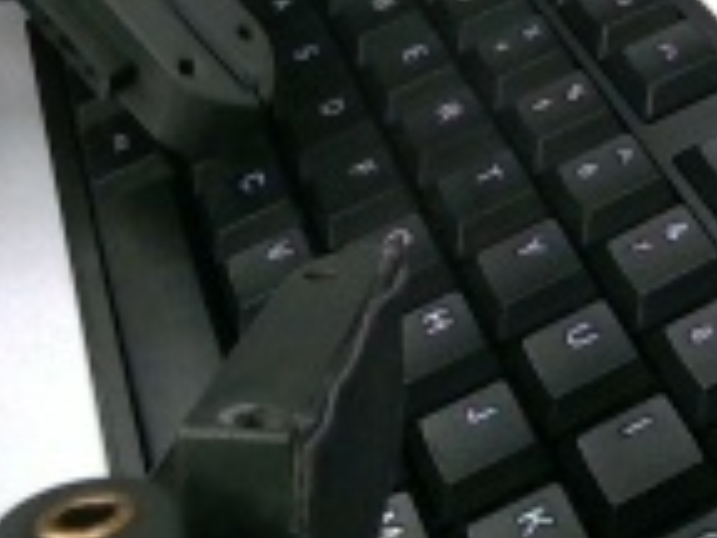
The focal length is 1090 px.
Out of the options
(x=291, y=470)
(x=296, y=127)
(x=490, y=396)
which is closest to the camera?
(x=291, y=470)

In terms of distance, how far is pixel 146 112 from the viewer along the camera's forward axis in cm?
19.2

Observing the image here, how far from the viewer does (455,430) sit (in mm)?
157

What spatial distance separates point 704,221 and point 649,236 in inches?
0.40

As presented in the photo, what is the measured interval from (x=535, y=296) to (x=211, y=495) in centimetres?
10.2

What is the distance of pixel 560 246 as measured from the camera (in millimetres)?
171

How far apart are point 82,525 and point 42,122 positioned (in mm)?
210

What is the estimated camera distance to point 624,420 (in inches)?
5.86

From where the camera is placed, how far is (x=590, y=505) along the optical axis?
14.7 centimetres

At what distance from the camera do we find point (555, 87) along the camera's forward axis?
0.193 metres

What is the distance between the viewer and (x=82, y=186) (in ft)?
0.737

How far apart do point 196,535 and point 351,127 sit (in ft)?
0.458

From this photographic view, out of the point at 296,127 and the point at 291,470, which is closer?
the point at 291,470

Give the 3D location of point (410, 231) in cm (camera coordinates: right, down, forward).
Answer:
(0.9, -0.6, 18.4)

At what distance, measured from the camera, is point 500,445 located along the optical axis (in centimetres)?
15.3

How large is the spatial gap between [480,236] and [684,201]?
3.4cm

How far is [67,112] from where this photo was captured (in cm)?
24.0

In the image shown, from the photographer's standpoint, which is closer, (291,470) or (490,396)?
(291,470)

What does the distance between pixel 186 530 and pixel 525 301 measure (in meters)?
0.103

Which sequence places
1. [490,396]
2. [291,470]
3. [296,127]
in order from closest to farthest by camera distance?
[291,470]
[490,396]
[296,127]

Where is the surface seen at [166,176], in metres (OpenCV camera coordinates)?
(-0.035, -0.018, 0.213)

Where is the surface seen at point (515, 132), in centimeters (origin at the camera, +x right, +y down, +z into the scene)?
(2.9, -2.5, 19.4)
